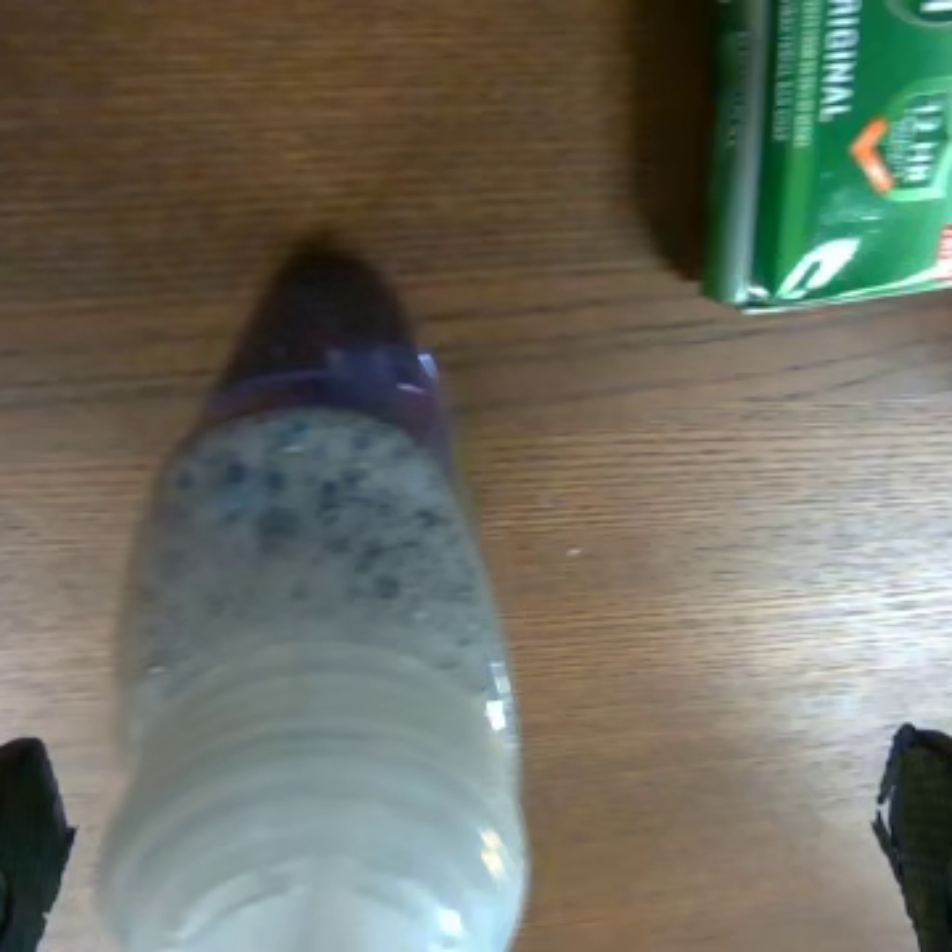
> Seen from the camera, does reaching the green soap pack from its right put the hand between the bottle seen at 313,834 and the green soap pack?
no
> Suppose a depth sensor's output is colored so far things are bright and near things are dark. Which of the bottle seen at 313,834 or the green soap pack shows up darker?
the bottle
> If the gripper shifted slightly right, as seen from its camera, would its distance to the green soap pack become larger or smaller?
smaller
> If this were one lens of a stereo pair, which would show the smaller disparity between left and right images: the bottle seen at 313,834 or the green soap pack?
the green soap pack
